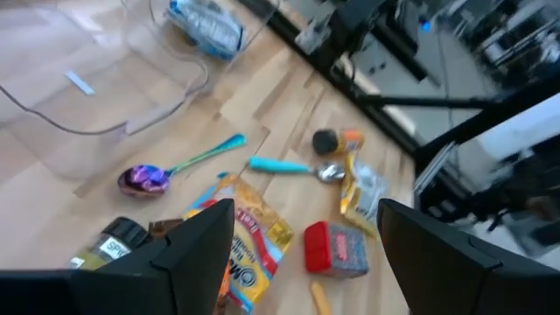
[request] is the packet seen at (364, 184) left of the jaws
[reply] no
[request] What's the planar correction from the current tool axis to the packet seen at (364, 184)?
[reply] It's 13cm right and 15cm down in the gripper's frame.
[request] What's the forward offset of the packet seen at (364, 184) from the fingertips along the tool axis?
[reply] That'd be 35cm.
